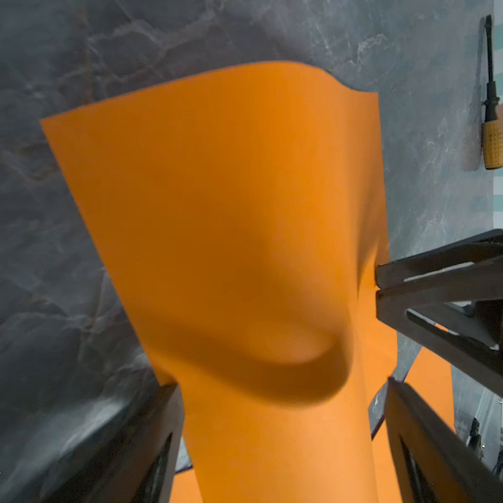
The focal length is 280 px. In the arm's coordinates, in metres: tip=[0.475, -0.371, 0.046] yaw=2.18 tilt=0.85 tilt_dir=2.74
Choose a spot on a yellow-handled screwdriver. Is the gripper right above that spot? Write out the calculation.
Yellow-handled screwdriver: at (492, 135)
Going straight down, the gripper lands at: (239, 377)
Error right in the picture: about 0.366 m
Error up in the picture: about 0.161 m
Picture right, in the arm's axes = (cos(yaw), sin(yaw)) = (cos(2.18), sin(2.18)) = (-0.572, 0.820)
Picture up, in the arm's axes = (-sin(yaw), cos(yaw)) = (-0.820, -0.572)
Move = error right * picture right + error up * picture up = 0.366 * (-0.572, 0.820) + 0.161 * (-0.820, -0.572) = (-0.341, 0.208) m
Target = tip + move = (0.475, -0.371) + (-0.341, 0.208) = (0.134, -0.163) m
Length of the move = sqrt((-0.341)^2 + 0.208^2) = 0.399 m
Lined up (within 0.02 m)? 0.399 >= 0.02, so no
